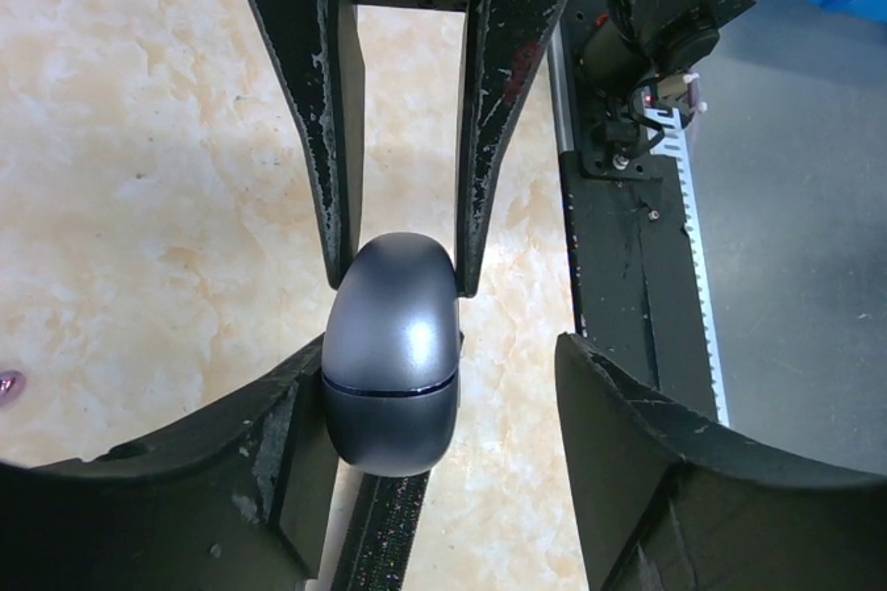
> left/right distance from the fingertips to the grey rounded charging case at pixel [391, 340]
1.0 cm to the left
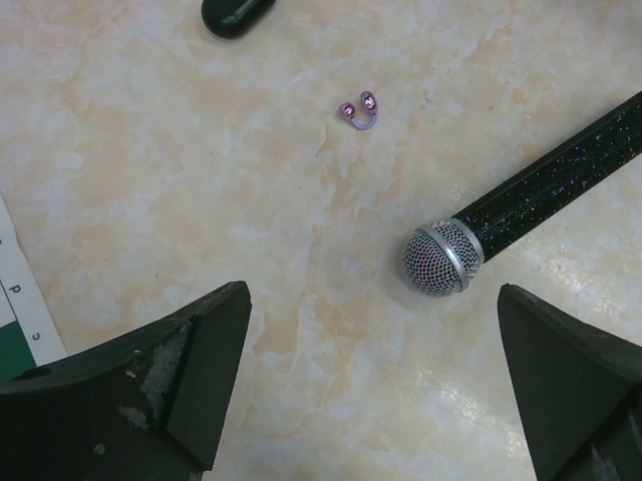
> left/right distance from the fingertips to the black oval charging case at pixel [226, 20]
11.1 cm to the left
